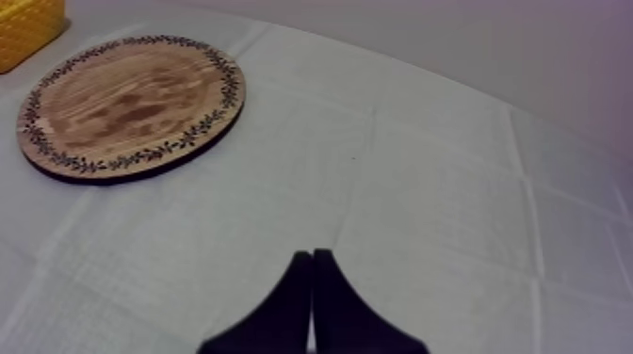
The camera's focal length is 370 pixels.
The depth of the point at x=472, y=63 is 23 in.
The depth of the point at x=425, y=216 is 15 in.
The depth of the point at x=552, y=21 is 20 in.
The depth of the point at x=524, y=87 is 23 in.
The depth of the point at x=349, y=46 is 23 in.
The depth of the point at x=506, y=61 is 22 in.
